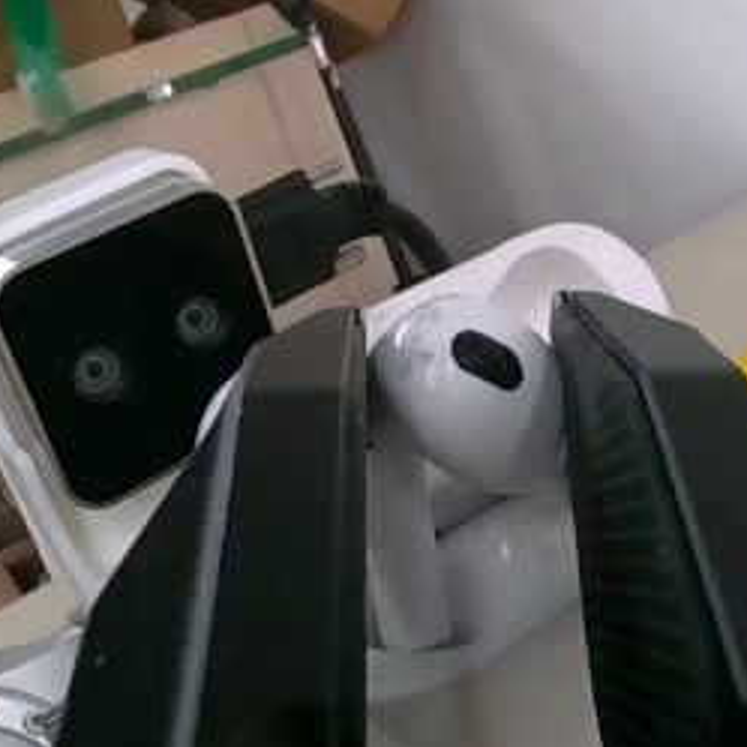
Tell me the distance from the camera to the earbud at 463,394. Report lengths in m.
0.09 metres, roughly.
